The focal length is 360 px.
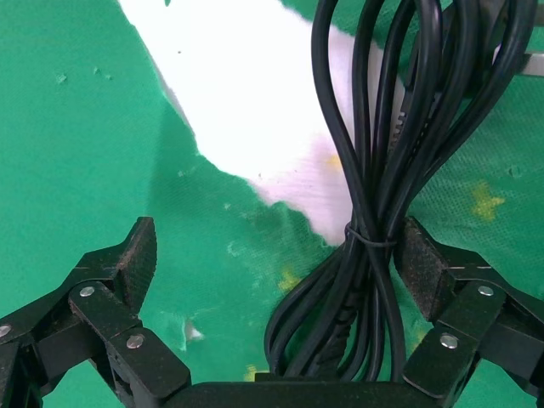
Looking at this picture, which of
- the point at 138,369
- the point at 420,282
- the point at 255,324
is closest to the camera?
the point at 138,369

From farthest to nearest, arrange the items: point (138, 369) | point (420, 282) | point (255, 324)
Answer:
point (255, 324) → point (420, 282) → point (138, 369)

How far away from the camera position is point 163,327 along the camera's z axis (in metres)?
0.203

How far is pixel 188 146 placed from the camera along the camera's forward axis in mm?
175

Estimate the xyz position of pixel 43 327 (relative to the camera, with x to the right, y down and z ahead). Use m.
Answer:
(-0.061, 0.033, 0.094)

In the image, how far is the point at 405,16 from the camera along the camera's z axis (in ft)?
0.417

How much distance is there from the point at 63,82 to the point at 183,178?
0.081 meters

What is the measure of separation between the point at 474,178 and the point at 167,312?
162mm

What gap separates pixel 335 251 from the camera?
0.170 metres

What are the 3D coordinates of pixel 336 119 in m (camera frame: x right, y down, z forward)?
(0.024, -0.032, 0.137)

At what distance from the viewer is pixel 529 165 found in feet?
0.468

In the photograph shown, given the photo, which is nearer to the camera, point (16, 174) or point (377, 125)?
point (377, 125)

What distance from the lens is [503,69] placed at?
0.116 meters

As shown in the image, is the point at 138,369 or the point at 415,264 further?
the point at 415,264

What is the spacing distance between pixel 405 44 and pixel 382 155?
0.041 metres

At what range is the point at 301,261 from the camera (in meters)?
0.173

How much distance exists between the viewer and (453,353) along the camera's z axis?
0.276ft

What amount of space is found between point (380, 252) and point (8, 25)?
8.45 inches

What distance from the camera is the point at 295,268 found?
0.174 meters

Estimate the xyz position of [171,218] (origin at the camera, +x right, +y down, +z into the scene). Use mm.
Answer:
(-53, 7, 187)

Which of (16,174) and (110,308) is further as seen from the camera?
(16,174)

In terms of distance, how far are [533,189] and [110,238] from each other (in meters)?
0.200

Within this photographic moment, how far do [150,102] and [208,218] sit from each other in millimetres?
63
